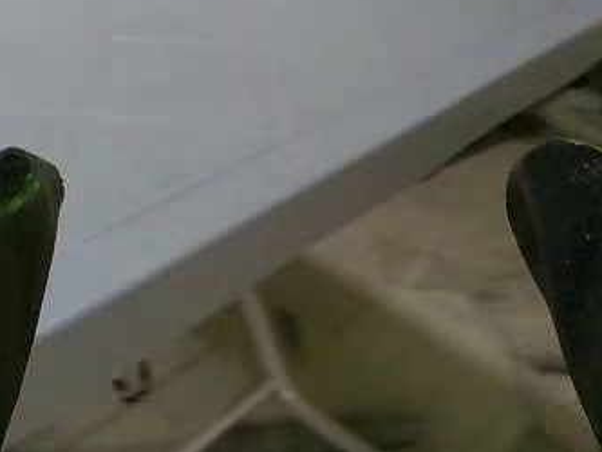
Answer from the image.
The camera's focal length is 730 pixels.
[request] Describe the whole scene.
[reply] A pale, smooth surface like a tabletop fills the upper left, with its edge running diagonally across the view. Below it is a blurry area in beige and olive tones, with a thin, pale, branching line near the bottom. Two dark gripper fingers show at the left and right sides.
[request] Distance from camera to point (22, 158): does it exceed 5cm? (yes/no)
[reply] yes
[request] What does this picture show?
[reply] It shows a blurry close view of the edge of a pale, flat surface between two dark gripper fingers, with an indistinct beige and olive area below.
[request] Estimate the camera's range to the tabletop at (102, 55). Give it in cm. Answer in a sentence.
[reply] It's 44.8cm away.
